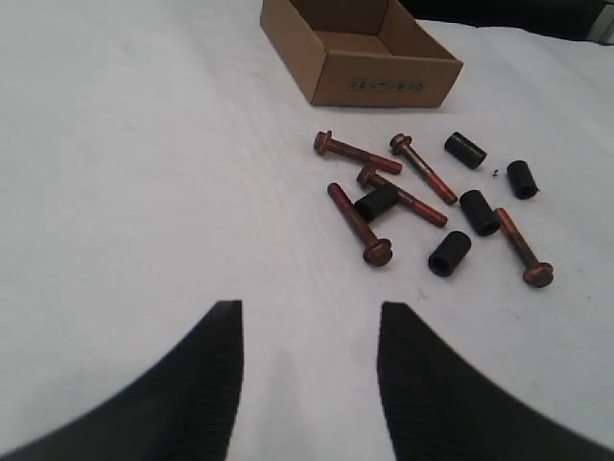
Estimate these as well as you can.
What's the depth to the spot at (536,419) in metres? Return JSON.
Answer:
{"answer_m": 0.070}
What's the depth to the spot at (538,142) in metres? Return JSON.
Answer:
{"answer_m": 0.534}
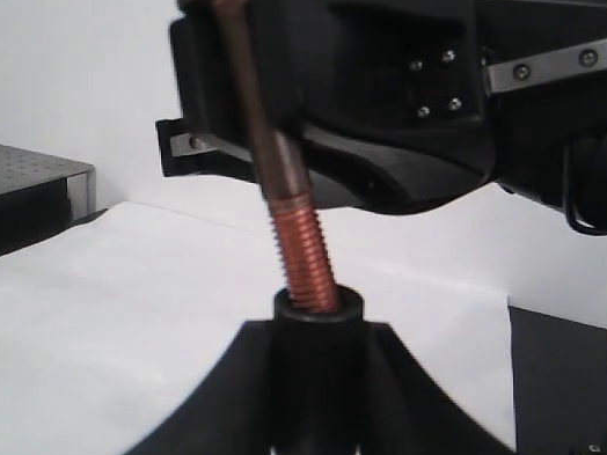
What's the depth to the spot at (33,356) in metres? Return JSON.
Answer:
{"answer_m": 0.499}
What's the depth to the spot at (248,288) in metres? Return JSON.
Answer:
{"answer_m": 0.654}
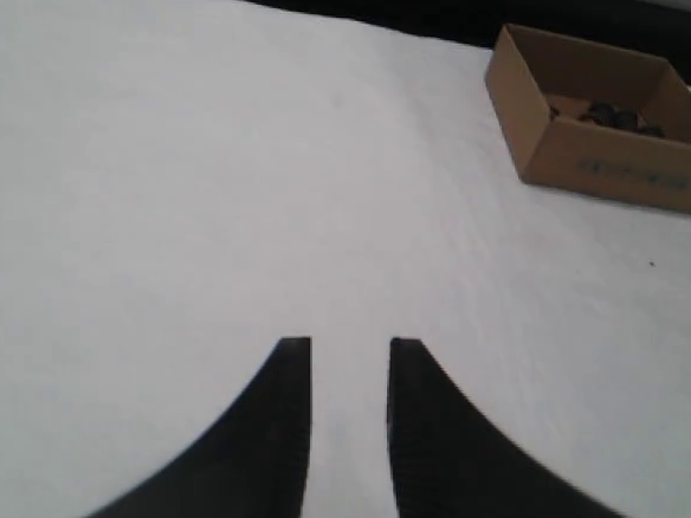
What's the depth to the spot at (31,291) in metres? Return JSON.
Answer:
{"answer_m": 0.268}
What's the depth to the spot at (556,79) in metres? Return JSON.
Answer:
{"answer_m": 0.522}
